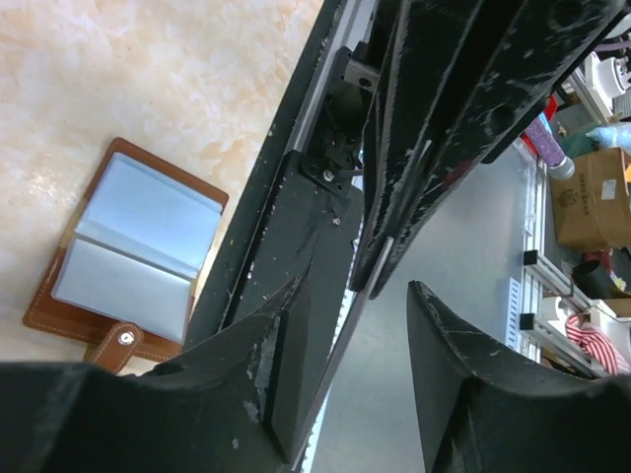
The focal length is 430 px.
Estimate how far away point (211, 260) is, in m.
0.380
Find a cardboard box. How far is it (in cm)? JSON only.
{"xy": [593, 206], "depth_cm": 278.4}
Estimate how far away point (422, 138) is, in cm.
13.6
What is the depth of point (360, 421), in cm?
45.7
